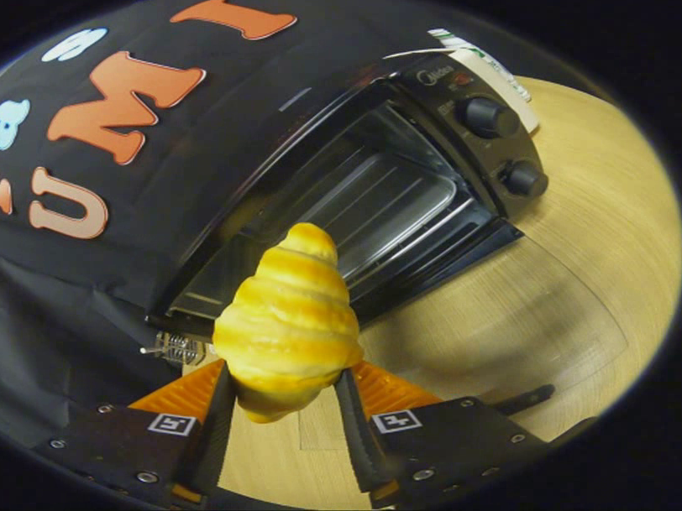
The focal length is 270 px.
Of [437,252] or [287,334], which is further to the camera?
[437,252]

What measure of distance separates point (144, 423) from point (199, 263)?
0.152 meters

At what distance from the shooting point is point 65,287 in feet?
2.399

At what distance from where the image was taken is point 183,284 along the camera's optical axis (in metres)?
0.198

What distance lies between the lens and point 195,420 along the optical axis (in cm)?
6.2

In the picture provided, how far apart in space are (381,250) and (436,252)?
51 mm

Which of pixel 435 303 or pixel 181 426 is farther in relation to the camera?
pixel 435 303

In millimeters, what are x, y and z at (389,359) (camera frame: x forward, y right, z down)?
(257, 53, 118)

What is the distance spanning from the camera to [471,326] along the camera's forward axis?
0.217 m

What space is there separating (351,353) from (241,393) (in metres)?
0.057

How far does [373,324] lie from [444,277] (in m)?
0.101

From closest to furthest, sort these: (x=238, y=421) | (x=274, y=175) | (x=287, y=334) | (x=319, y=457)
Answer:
(x=287, y=334) → (x=274, y=175) → (x=319, y=457) → (x=238, y=421)

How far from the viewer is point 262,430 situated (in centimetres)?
29.7

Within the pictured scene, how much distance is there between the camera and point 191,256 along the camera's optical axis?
0.178 m

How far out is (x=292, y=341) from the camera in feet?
0.351

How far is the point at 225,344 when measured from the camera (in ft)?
0.365

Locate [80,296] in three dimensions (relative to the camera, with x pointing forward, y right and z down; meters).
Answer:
(0.783, -1.118, 0.201)

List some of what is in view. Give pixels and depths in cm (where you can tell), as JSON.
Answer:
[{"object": "golden croissant", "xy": [286, 312], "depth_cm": 11.1}, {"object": "black toaster oven", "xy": [442, 86]}, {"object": "glass door", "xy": [496, 312]}, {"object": "light wooden table", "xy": [597, 195]}, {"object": "hinge spring", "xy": [173, 346], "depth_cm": 53.5}]
